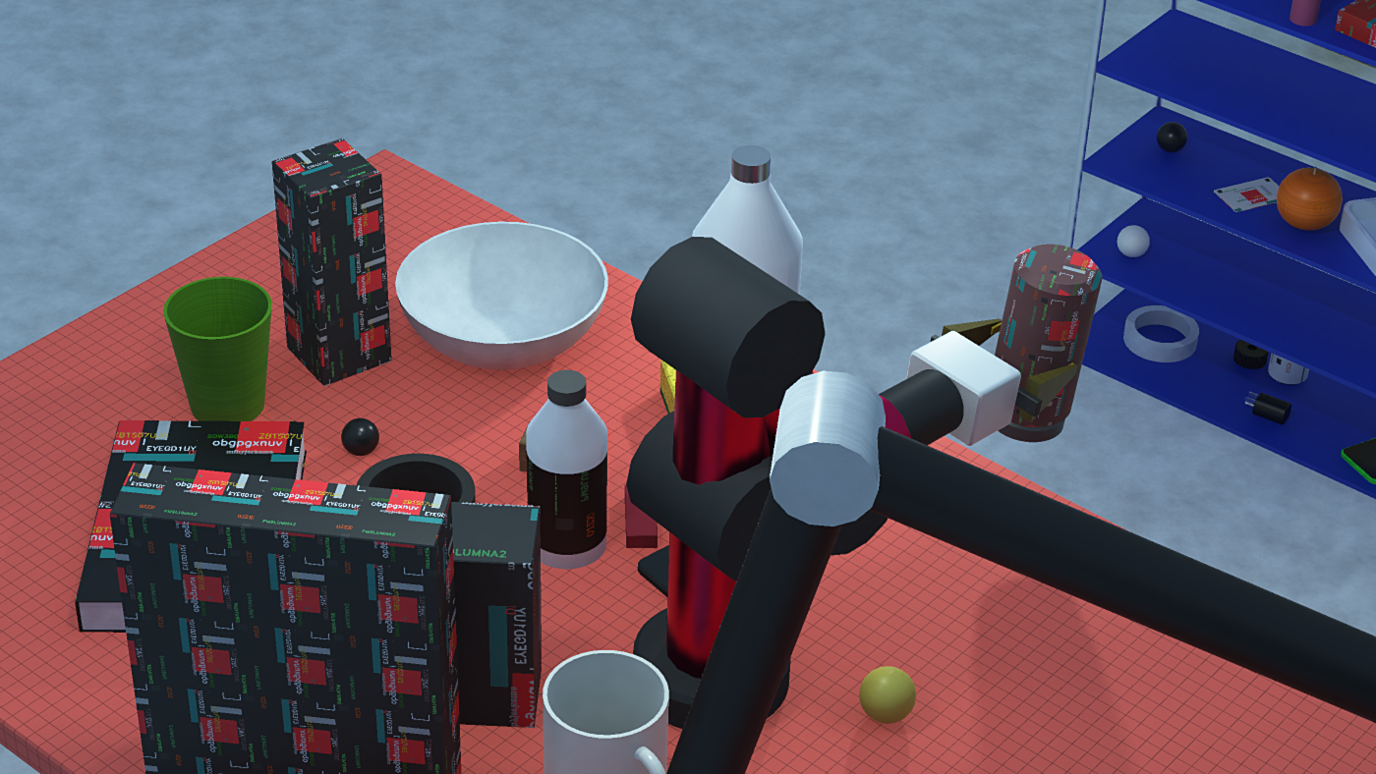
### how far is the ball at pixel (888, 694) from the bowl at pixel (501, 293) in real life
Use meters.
about 0.63 m

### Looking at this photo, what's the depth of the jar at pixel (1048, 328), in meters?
about 2.07 m

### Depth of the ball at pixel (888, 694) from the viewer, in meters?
about 1.97 m

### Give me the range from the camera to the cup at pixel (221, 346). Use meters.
about 2.20 m

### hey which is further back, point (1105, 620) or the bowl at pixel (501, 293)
the bowl at pixel (501, 293)

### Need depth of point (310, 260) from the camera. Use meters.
about 2.24 m

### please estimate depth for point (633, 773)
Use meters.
about 1.85 m

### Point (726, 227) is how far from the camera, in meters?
about 2.06 m

